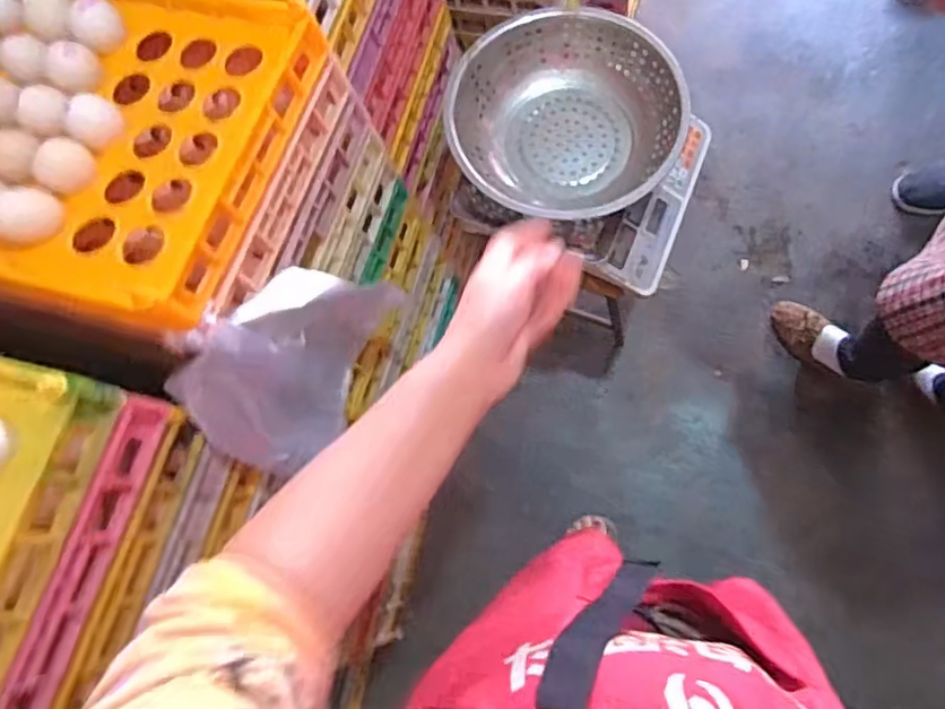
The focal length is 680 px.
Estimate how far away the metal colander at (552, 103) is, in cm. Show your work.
Opposite edges: (443, 115), (689, 115)
Actual size ≈ 34.5 cm
Size in the image = 689 - 443 = 246 px
Depth = focal length * actual size / size in the image = 680 * 34.5 / 246 = 95.4 cm
